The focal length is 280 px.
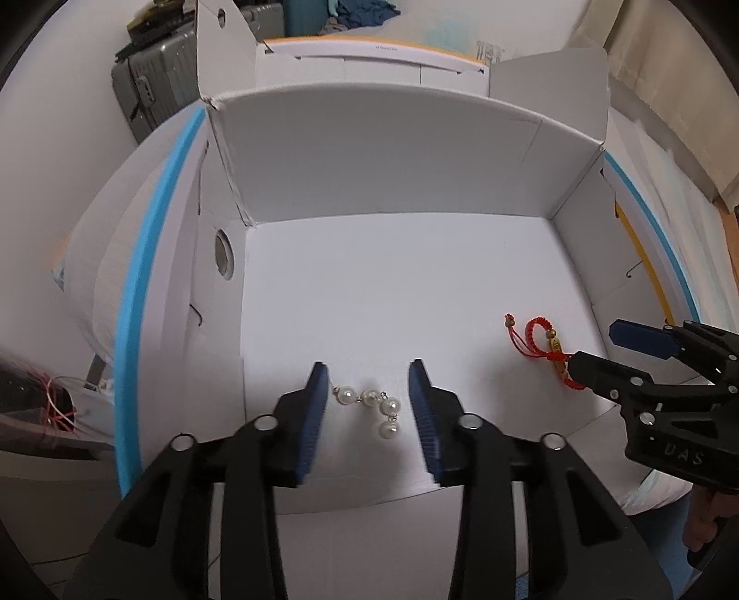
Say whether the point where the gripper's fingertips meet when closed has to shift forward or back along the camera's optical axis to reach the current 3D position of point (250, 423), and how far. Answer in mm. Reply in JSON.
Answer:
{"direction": "back", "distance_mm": 56}

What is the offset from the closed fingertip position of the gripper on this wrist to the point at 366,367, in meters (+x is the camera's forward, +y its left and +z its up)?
(0.054, 0.000, -0.008)

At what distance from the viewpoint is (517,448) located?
6.8cm

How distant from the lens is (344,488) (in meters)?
0.150

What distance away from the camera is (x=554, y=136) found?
168 mm

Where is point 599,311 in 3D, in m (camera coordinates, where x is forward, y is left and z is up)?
(0.216, -0.236, -0.009)

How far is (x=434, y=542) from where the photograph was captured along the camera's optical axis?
13.6cm

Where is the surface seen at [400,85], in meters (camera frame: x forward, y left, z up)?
(0.133, -0.020, 0.132)

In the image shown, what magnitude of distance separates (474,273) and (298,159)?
0.164m

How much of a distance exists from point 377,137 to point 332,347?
0.146 meters

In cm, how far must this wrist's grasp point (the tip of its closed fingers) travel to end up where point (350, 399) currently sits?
5.2

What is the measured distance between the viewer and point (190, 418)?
0.305ft

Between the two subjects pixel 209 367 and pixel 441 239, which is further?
pixel 441 239

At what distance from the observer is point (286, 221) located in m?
0.225

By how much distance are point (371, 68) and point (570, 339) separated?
39.9 centimetres

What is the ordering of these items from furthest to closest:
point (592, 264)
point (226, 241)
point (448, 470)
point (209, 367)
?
point (592, 264) → point (226, 241) → point (209, 367) → point (448, 470)

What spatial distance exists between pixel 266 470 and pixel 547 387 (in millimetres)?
215

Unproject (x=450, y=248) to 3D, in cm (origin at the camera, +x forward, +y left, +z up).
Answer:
(23.2, -7.1, 4.7)

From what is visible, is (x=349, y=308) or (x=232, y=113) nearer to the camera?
(x=232, y=113)

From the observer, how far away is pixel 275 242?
21.6 centimetres

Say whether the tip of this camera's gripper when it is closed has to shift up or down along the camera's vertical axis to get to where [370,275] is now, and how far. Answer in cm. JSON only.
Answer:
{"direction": "up", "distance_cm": 5.6}

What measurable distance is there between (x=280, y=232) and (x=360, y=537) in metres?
0.234

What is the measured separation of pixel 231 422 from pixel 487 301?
202mm

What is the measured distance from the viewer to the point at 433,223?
0.242 m

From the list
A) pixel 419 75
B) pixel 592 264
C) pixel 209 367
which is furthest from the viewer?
pixel 419 75

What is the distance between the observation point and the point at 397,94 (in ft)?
0.457

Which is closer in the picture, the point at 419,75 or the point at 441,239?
the point at 441,239
